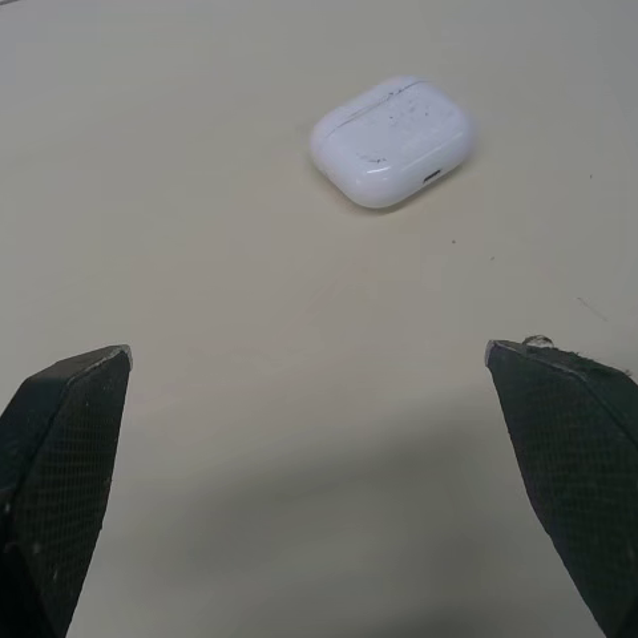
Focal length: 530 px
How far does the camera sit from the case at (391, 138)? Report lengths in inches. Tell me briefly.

The camera is separated from the case at (391, 138) by 6.3 inches.

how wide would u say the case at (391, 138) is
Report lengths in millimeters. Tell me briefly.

The case at (391, 138) is approximately 46 millimeters in width.

